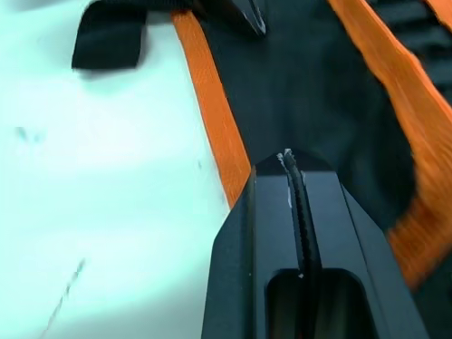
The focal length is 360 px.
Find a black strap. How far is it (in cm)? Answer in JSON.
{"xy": [109, 41], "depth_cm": 12.9}
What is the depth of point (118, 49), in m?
0.13
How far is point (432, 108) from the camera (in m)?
0.10
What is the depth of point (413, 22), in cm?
12.6
